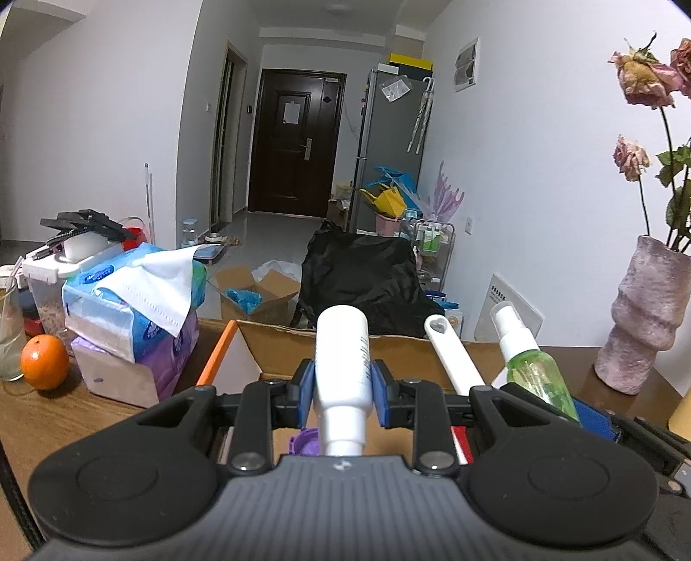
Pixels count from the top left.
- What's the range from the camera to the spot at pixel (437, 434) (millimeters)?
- about 70 millimeters
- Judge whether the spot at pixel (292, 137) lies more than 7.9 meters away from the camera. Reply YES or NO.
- NO
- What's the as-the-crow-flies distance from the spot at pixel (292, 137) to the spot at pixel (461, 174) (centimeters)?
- about 303.6 centimeters
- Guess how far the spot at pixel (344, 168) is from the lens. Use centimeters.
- about 432.5 centimeters
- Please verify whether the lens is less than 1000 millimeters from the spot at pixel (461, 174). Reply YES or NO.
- NO
